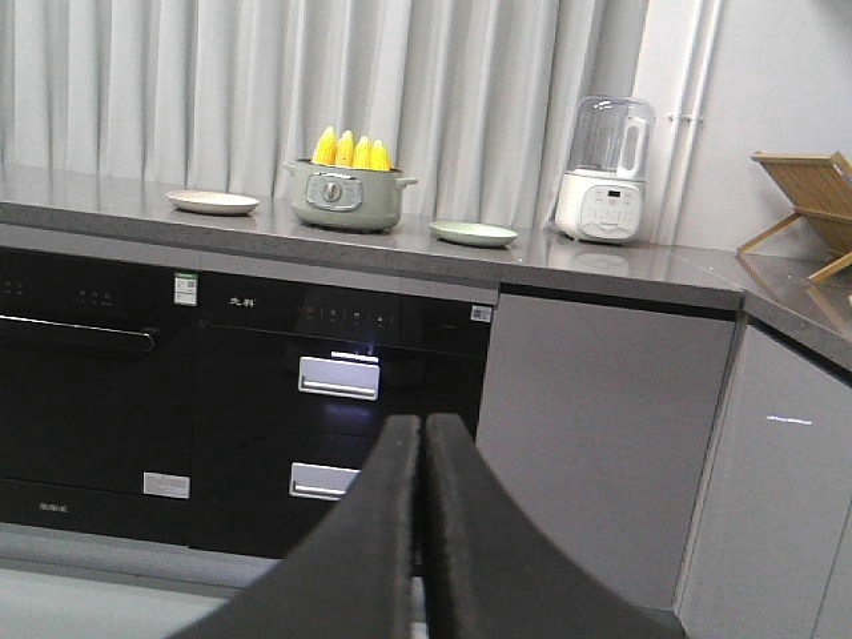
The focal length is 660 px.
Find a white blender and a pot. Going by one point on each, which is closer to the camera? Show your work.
White blender: at (602, 192), depth ≈ 165.4 cm
Pot: at (333, 196), depth ≈ 135.5 cm
Compare the depths: 135.5 < 165.4
Closer: pot
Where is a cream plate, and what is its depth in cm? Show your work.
Location: (474, 232)
Edges: (434, 231), (516, 237)
Size in the image = √((516 − 434)² + (237 − 231)²) = 82 px
Physical size ≈ 18.2 cm
Depth = focal length × physical size ÷ size in the image = 660 × 18.2 ÷ 82 = 146.5 cm
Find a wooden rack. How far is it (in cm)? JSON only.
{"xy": [815, 183], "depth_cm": 151.6}
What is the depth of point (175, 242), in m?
1.29
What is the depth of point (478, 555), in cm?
7.5
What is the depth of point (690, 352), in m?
1.31
